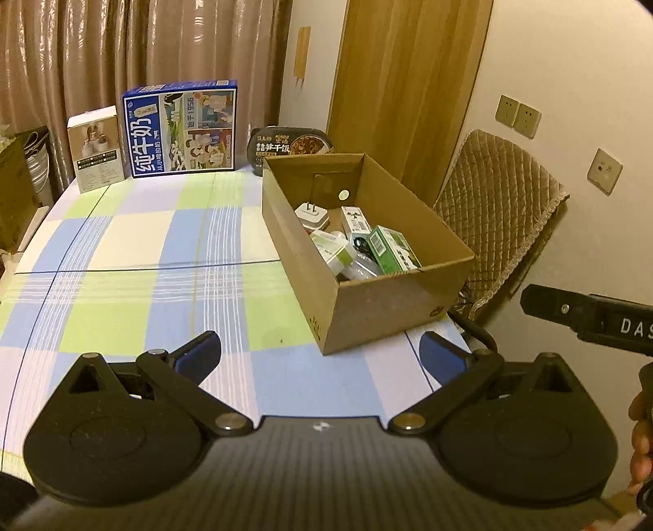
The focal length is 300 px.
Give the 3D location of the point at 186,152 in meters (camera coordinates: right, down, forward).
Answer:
(-0.315, -0.248, 0.635)

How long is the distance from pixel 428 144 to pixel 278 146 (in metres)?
0.537

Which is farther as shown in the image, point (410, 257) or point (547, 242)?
point (547, 242)

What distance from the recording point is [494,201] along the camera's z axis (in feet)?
2.427

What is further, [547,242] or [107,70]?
[107,70]

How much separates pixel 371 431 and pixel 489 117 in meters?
0.997

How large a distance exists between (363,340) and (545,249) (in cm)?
62.7

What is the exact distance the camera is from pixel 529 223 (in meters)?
0.623

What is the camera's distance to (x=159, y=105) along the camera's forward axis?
537 millimetres

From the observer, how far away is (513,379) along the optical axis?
75 millimetres

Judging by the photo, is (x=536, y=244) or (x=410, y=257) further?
(x=536, y=244)

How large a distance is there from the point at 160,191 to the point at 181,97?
21.7 centimetres

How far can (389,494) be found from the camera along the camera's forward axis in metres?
0.039

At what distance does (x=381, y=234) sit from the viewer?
40.5cm

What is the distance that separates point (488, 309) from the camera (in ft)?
2.837

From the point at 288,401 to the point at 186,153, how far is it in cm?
59.3

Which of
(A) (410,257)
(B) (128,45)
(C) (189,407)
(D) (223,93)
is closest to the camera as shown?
(C) (189,407)

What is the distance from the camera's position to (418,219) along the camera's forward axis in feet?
1.485

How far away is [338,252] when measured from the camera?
14.57 inches

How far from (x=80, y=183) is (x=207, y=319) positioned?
1.699 ft

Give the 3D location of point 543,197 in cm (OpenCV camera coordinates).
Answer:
(54.2, -14.4, 57.6)

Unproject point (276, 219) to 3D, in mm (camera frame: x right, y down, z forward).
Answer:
(-68, -59, 467)

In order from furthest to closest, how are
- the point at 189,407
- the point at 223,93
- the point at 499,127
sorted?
1. the point at 499,127
2. the point at 223,93
3. the point at 189,407
